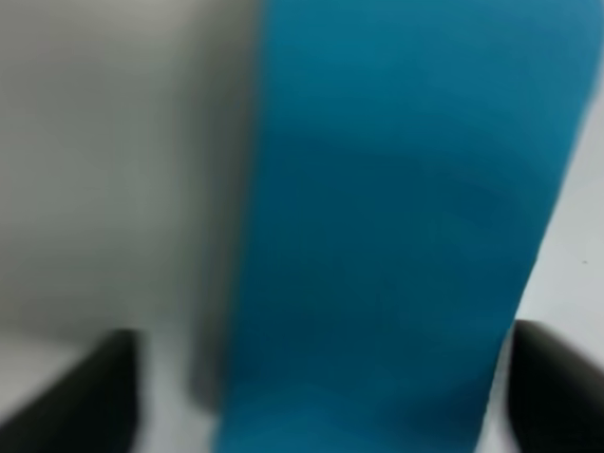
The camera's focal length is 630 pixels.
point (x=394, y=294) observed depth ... 11.9 centimeters
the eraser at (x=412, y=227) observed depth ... 11.6 centimeters
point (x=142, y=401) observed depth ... 11.3 centimeters
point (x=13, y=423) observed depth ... 8.4 centimeters
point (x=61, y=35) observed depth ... 11.6 centimeters
